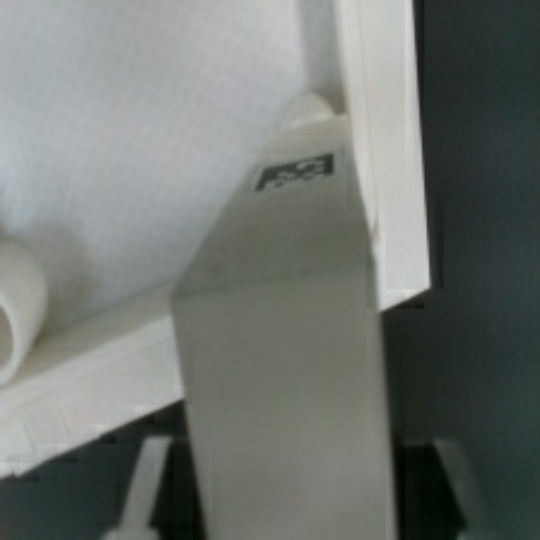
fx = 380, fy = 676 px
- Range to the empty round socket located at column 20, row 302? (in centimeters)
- 19.4 centimeters
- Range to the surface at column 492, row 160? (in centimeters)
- 19.9 centimeters
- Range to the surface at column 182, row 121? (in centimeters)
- 19.3 centimeters
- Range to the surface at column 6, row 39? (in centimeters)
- 18.3 centimeters
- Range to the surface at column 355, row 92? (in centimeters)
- 16.3 centimeters
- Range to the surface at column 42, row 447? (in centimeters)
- 20.6 centimeters
